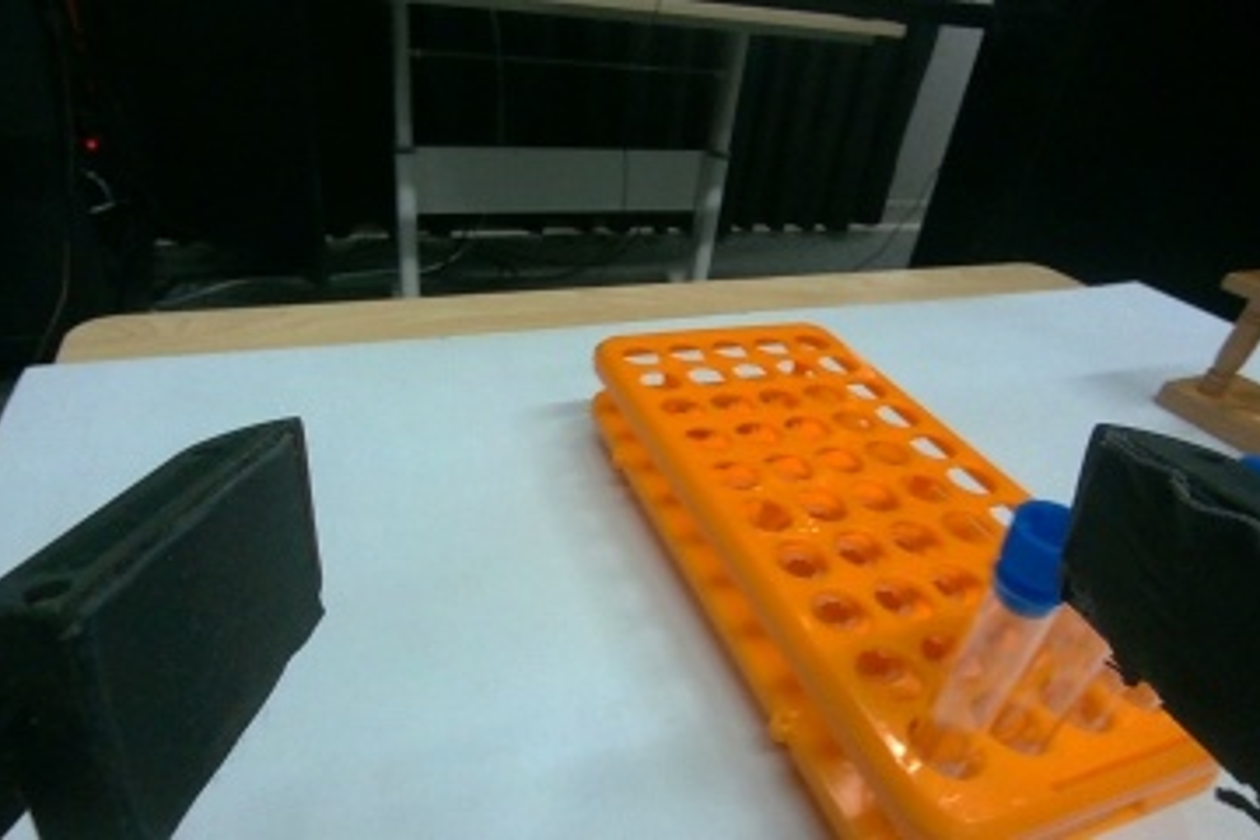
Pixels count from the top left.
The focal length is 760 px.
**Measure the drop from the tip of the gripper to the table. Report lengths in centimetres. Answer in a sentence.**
To bring its tips level with the table, the hand must descend 14 centimetres.

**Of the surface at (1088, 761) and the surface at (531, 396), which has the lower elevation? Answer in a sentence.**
Of the surface at (1088, 761) and the surface at (531, 396), the surface at (531, 396) is lower.

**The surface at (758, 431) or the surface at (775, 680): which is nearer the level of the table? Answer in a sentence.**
The one that's lower is the surface at (775, 680).

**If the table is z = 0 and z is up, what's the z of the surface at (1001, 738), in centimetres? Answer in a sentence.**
Measured up from the table, the surface at (1001, 738) is at 5 centimetres.

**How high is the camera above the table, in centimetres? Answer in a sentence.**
The lens's height over the table is 20 centimetres.

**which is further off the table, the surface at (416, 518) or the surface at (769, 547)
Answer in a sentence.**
The one that's higher is the surface at (769, 547).

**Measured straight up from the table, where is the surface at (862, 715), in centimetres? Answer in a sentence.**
Measured up from the table, the surface at (862, 715) is at 5 centimetres.

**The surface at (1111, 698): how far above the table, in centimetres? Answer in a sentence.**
Relative to the table, the height of the surface at (1111, 698) is 5 centimetres.

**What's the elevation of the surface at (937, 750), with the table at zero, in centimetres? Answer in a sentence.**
Measured up from the table, the surface at (937, 750) is at 5 centimetres.

